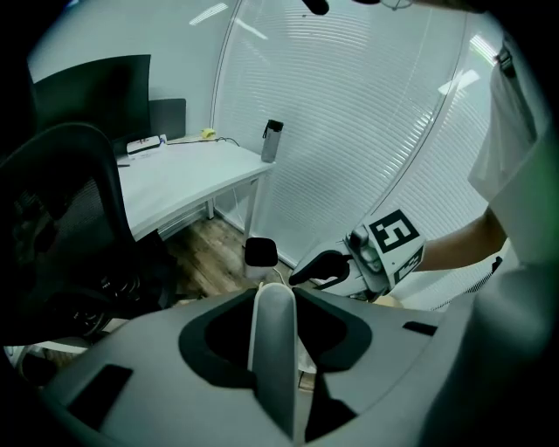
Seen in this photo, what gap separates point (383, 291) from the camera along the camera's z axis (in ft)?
0.449

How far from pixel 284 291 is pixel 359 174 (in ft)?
2.140

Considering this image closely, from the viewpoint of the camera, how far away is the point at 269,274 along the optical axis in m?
1.043

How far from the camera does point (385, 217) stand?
156 mm

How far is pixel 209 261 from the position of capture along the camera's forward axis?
974 millimetres

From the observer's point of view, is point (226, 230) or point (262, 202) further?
point (226, 230)

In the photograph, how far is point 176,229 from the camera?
1037 millimetres

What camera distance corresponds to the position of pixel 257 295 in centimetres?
9.4

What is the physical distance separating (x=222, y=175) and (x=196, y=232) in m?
0.893

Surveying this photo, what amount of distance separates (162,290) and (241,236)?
2.841 ft

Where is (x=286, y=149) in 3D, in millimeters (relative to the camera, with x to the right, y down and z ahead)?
(41, -406, 657)

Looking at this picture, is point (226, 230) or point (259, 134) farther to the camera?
point (226, 230)

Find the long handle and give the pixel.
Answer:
(272, 349)

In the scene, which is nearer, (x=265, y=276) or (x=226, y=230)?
(x=265, y=276)

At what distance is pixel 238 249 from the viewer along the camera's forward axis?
3.685 ft

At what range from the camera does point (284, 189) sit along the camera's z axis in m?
0.798

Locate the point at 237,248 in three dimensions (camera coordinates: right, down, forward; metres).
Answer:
(-0.364, 0.209, 1.126)

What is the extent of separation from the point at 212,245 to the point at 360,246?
1142mm
